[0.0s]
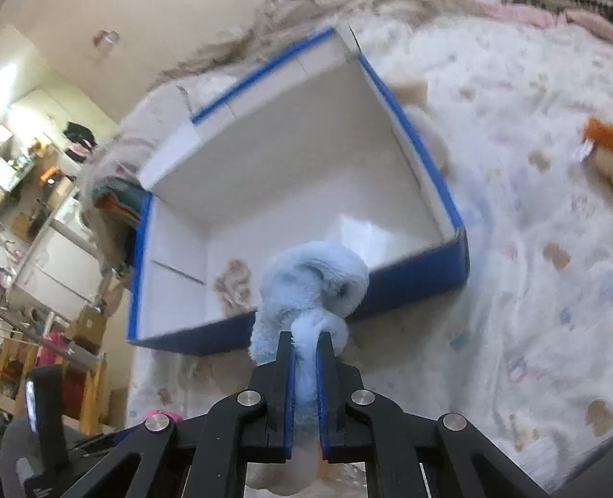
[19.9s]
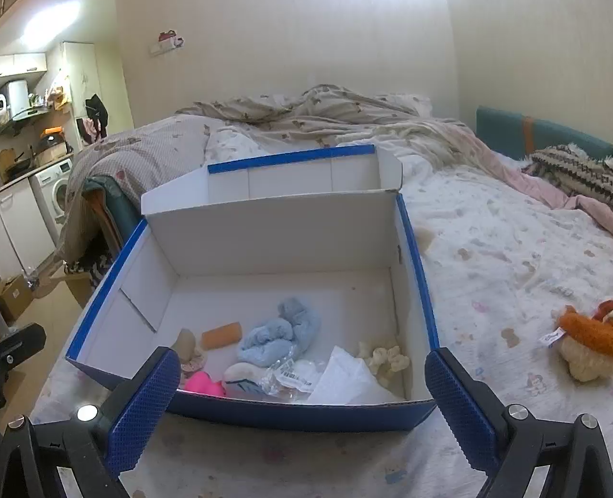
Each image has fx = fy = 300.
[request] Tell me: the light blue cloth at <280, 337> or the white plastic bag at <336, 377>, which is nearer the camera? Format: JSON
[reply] {"value": "white plastic bag"}
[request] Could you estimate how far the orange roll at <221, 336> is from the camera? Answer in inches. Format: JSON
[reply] {"value_in": 13.5}
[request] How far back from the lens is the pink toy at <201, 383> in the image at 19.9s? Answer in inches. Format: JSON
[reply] {"value_in": 10.5}
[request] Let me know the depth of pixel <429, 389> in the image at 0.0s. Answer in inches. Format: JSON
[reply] {"value_in": 7.9}
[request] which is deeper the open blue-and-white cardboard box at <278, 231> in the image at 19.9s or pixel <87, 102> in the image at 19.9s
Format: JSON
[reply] {"value": "pixel <87, 102> in the image at 19.9s"}
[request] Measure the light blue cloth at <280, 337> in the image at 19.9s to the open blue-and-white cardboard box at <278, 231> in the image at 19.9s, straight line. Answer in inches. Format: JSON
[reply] {"value_in": 5.3}
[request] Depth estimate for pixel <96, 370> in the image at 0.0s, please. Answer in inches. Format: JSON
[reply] {"value_in": 47.8}
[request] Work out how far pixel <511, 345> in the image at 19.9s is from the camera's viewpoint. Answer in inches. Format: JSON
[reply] {"value_in": 10.9}
